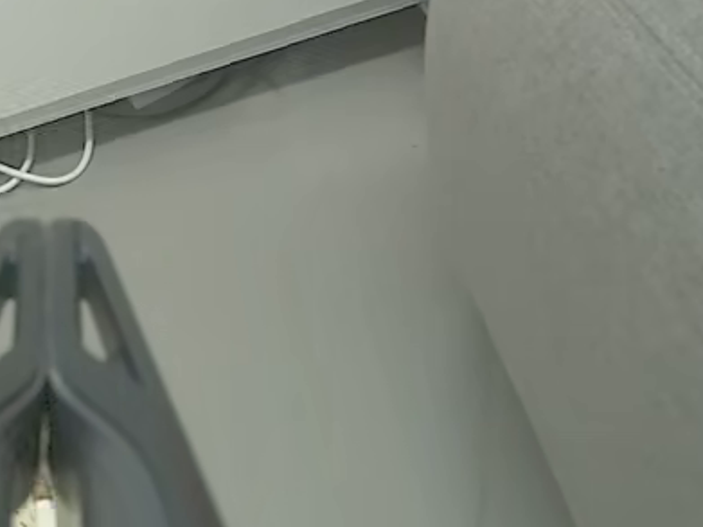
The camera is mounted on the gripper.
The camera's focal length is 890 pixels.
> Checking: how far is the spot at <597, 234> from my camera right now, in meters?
The depth is 0.330 meters.
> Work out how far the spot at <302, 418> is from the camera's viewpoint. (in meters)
Approximately 0.625 meters.
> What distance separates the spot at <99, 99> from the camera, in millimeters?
I'd say 773 millimeters.
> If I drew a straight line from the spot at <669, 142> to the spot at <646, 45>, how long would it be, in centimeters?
I get 3.7 centimeters.
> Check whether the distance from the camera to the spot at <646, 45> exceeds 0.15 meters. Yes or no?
yes
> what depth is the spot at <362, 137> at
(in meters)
Its depth is about 0.793 meters.
